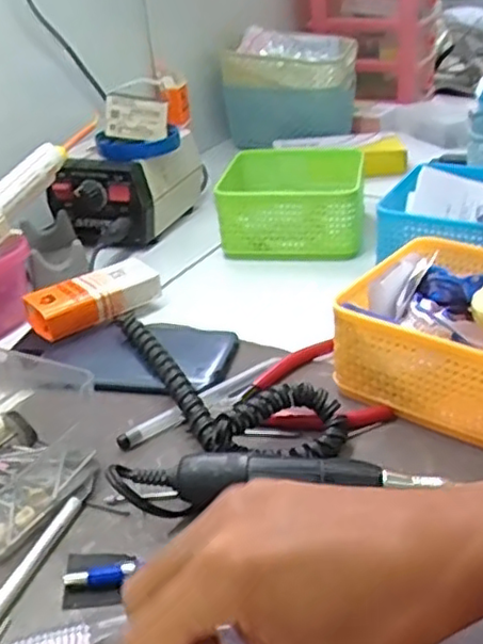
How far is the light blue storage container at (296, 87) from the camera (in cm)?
91.5
